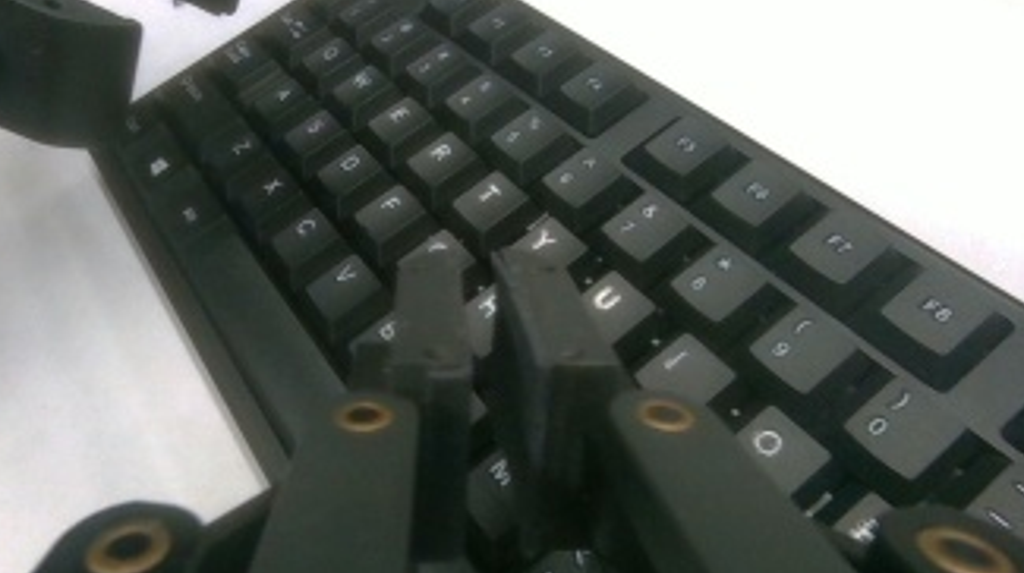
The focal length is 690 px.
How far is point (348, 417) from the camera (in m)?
0.066
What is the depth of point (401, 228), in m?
0.158
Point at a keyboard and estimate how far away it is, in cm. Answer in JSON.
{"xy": [408, 124], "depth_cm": 17.6}
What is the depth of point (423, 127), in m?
0.175
